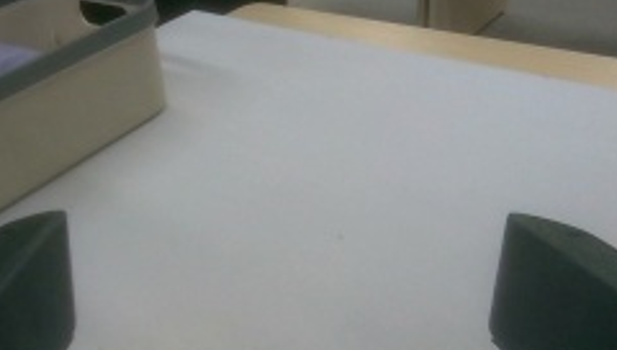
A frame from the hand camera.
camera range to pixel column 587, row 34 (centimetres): 208.0
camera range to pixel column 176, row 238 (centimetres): 33.1
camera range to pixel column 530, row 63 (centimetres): 51.8
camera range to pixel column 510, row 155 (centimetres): 37.5
